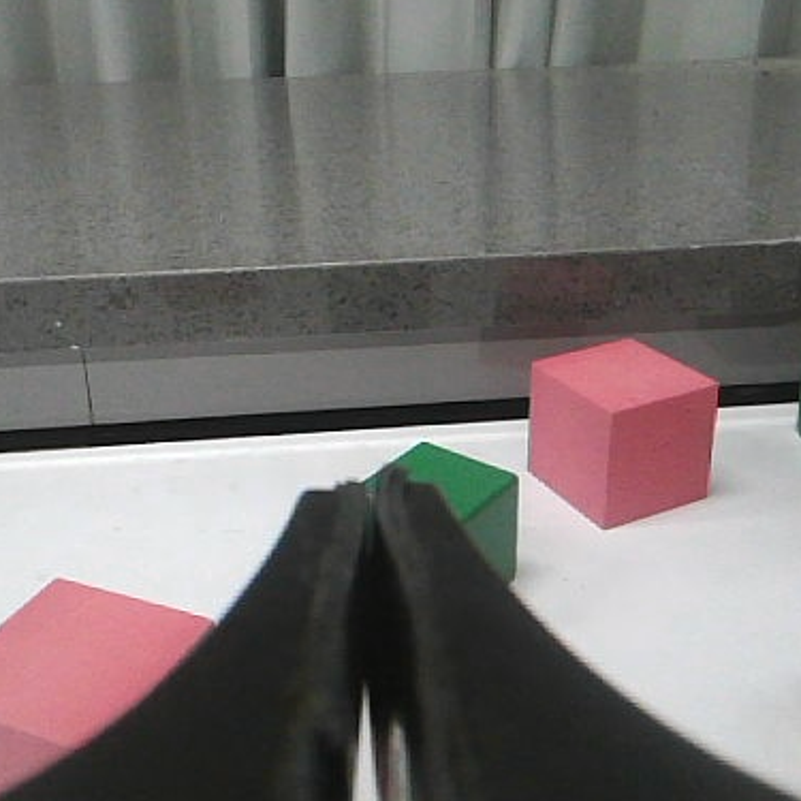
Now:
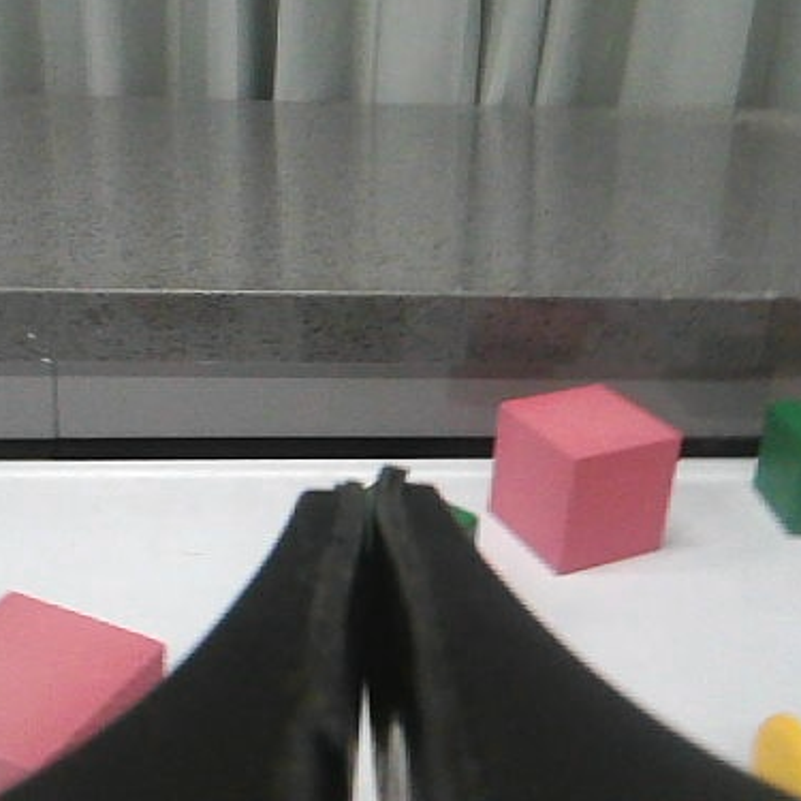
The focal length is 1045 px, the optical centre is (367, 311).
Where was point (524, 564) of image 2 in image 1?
[567, 521]
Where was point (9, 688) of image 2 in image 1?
[60, 669]
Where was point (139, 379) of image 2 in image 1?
[169, 360]
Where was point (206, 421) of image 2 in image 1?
[238, 399]
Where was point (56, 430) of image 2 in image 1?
[91, 416]
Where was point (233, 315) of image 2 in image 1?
[259, 290]
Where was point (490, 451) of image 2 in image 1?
[525, 412]
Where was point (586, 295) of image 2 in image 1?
[614, 249]
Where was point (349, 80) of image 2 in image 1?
[359, 52]
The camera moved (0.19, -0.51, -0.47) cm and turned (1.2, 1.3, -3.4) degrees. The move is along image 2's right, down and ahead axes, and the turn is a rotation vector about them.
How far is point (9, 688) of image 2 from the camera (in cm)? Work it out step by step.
In image 1: (60, 669)
Lens distortion: small
Corrected for the turn = (60, 669) rotated by (-1.2, -1.3, 3.4) degrees = (10, 676)
Shift in y = 676 - 688 = -12 px
Pixels from centre = 676 - 311 = 365 px
Depth = (focal length * move down - pixels from centre * move ahead) / shift = (1045 * (-0.51) - 365 * (-0.47)) / (-12) = (-532.95 - (-171.55)) / (-12) = -361.4 / (-12) = 30.1 cm
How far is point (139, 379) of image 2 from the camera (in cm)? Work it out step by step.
In image 1: (169, 360)
Lens distortion: small
Corrected for the turn = (169, 360) rotated by (-1.2, -1.3, 3.4) degrees = (141, 370)
Shift in y = 370 - 379 = -9 px, too small to triangulate
Estimated depth: about 54.6 cm
